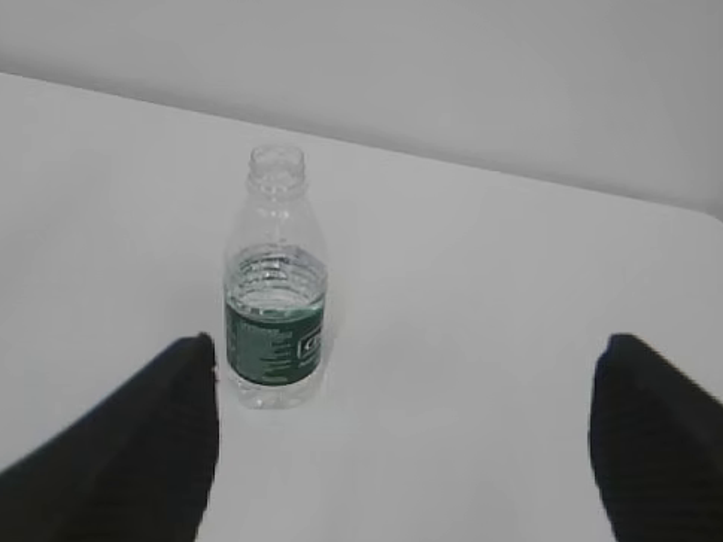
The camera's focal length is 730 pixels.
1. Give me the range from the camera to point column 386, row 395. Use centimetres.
Estimated at 49.8 cm.
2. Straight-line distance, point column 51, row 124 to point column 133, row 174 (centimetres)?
My estimate is 11.1 cm.
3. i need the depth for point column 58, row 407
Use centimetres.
Depth: 47.3 cm.
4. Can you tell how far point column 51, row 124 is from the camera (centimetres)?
The depth is 68.7 cm.
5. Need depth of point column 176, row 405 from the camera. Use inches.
The depth is 4.1 in.
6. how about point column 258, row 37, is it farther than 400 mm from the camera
Yep
